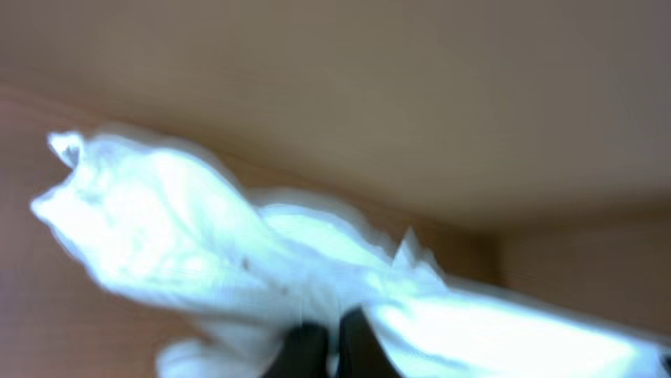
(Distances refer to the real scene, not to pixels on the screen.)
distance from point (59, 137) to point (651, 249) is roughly 116.5 centimetres
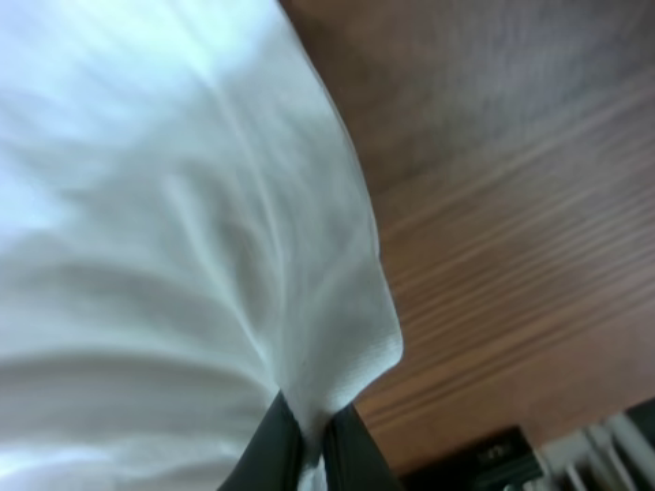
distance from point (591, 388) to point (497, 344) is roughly 11.6 centimetres
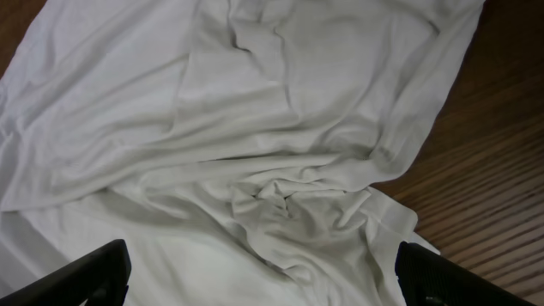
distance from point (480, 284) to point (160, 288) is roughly 25.8 centimetres
